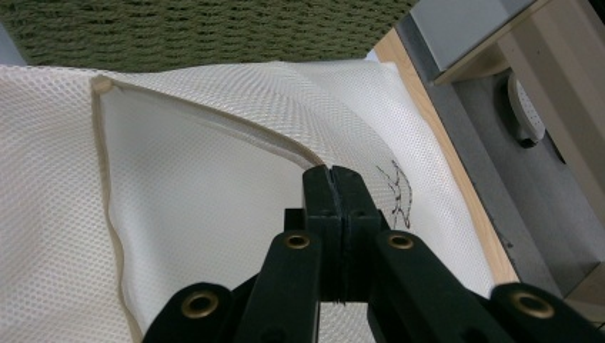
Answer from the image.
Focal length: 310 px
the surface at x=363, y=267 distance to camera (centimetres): 8.1
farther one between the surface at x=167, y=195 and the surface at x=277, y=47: surface at x=277, y=47
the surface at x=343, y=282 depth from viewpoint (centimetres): 8.1
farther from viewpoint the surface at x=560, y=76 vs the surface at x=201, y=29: surface at x=560, y=76
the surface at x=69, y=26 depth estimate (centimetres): 22.1
